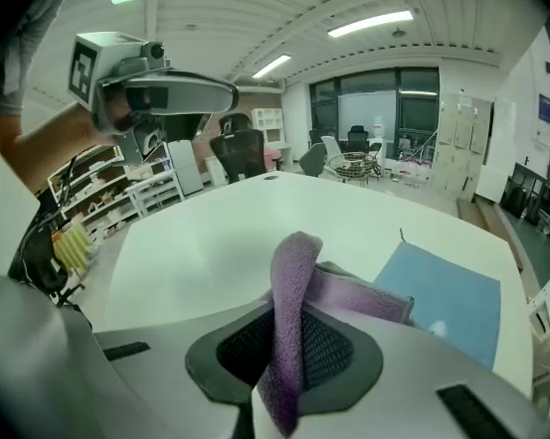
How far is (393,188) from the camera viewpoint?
2346mm

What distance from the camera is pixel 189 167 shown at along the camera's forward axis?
3291 mm

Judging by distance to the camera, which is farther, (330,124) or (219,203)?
(330,124)

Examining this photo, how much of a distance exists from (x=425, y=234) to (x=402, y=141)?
157.34 inches

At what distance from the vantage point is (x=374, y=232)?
0.21m

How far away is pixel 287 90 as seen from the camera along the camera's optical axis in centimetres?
398.5

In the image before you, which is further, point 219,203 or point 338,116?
point 338,116

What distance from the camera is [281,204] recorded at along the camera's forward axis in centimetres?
34.5

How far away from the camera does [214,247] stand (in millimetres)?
240

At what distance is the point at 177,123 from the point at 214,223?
20.3 cm

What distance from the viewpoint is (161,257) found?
0.776ft

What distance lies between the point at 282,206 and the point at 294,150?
5088 millimetres

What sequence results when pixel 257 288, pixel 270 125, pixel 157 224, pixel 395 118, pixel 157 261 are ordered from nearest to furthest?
pixel 257 288 → pixel 157 261 → pixel 157 224 → pixel 395 118 → pixel 270 125

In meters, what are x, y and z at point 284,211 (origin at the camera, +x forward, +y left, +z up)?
(0.313, -0.021, 0.018)

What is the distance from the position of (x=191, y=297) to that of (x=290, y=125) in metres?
5.42

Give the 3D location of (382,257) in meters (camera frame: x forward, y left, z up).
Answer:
(0.162, -0.138, -0.049)

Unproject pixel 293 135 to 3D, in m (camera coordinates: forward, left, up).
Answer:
(4.576, -0.586, 2.780)

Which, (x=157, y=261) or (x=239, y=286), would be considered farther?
(x=157, y=261)

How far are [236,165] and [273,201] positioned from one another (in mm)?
1126

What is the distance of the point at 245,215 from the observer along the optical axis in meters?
0.33

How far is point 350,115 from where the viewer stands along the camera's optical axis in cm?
328.7

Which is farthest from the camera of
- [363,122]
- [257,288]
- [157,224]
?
[363,122]

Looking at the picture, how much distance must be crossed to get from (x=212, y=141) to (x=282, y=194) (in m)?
1.20
